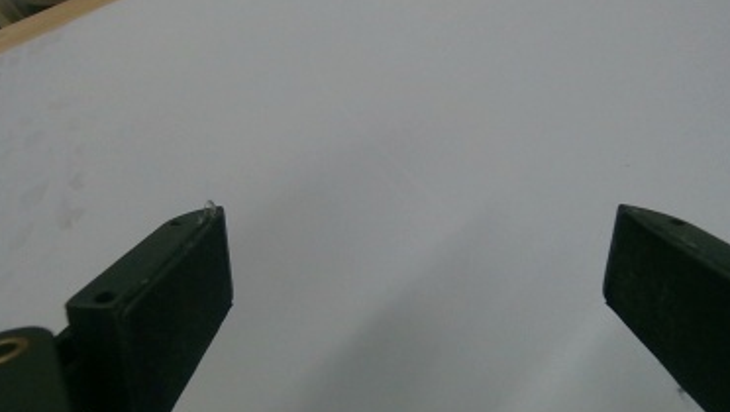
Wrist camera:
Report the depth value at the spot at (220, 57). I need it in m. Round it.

About 0.26 m.

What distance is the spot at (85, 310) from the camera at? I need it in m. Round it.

About 0.06 m from the camera.

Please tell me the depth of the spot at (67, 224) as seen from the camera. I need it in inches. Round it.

It's about 8 in away.

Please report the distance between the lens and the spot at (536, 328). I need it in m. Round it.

That's 0.15 m.

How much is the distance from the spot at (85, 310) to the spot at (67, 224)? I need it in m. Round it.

I'd say 0.17 m.

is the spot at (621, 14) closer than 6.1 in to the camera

no

